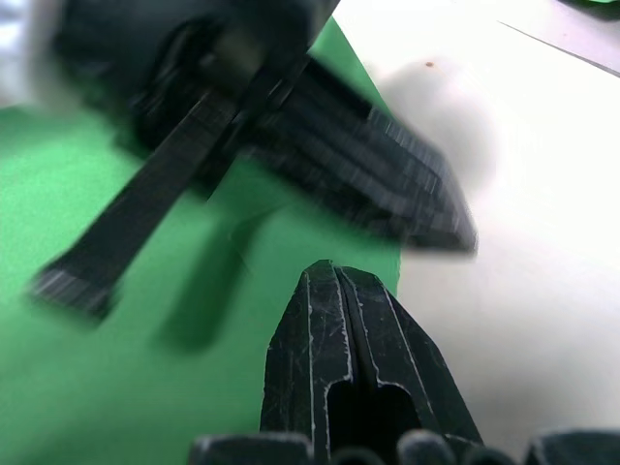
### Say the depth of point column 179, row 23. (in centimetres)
7.6

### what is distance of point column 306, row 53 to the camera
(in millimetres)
87

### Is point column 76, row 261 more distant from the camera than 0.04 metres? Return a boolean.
True

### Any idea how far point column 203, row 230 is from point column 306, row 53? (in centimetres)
5.4

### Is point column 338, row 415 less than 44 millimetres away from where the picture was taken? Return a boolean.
False

